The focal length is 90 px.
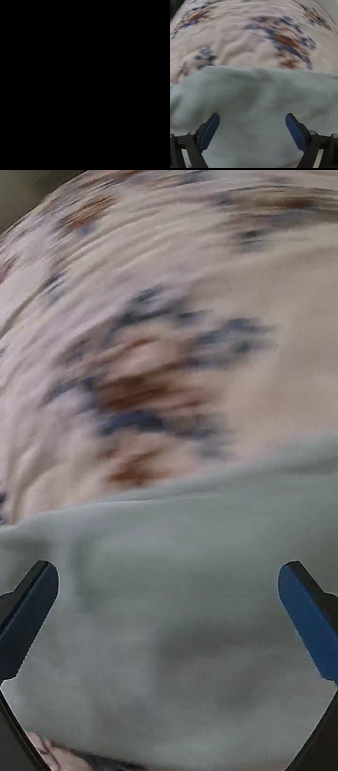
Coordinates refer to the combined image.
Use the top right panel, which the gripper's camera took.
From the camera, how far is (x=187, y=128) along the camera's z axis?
0.136 m

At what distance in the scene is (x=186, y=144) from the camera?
4.5 centimetres

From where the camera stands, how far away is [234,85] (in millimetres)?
155

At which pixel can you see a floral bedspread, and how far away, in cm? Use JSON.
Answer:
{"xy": [245, 37], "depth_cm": 22.0}

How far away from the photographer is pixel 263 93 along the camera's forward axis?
6.58 inches

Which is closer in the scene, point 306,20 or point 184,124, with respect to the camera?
point 184,124

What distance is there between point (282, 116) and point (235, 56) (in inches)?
6.81

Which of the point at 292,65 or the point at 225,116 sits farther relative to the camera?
the point at 292,65

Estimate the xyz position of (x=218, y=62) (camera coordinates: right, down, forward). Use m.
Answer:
(-0.086, -0.054, 0.204)

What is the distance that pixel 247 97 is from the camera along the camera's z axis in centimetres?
16.0

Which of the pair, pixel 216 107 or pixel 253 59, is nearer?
pixel 216 107

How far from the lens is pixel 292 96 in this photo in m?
0.168

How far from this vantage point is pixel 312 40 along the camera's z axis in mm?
240

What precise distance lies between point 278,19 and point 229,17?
6.43 inches

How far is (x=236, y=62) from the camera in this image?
20.7cm

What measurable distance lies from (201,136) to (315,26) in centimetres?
48.1

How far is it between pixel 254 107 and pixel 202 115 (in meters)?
0.100

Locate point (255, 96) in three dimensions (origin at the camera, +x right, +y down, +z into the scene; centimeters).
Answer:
(0.2, 2.2, 16.4)
